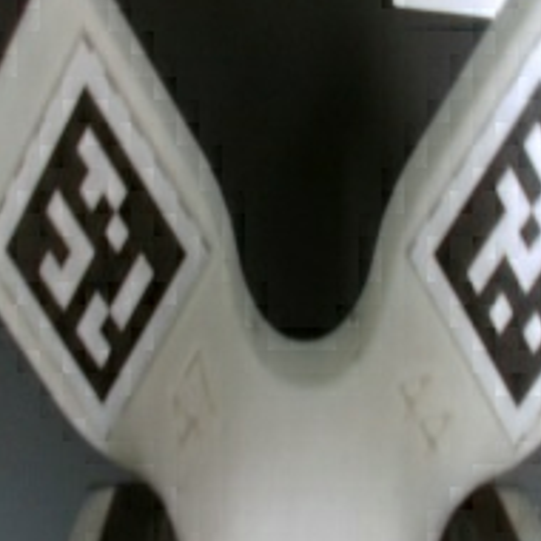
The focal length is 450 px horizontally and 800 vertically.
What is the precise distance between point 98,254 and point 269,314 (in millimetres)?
51

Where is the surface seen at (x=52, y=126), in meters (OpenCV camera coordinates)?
(-0.030, -0.011, 0.062)

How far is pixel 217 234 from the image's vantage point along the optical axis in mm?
64

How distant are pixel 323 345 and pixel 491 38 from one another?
0.126 feet

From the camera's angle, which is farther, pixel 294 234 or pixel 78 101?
pixel 294 234

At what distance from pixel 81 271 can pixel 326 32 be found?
61mm

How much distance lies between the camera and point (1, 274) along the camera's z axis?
0.213ft

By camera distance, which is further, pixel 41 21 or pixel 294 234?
pixel 294 234

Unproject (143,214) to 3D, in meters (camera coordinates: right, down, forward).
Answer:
(-0.018, -0.004, 0.064)

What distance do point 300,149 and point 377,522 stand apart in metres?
0.052

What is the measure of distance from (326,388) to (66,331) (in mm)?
38

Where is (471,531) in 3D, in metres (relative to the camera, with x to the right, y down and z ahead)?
(0.032, 0.023, 0.072)

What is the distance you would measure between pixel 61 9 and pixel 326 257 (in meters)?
0.065

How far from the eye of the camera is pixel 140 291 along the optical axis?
6.5 centimetres

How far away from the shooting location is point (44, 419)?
0.372 feet

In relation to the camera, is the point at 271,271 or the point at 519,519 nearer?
the point at 519,519

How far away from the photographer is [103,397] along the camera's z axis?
0.221 feet

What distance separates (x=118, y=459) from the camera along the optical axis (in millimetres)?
69

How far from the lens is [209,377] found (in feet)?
0.219

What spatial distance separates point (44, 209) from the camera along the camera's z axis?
6.4 cm

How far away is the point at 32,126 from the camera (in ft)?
0.204
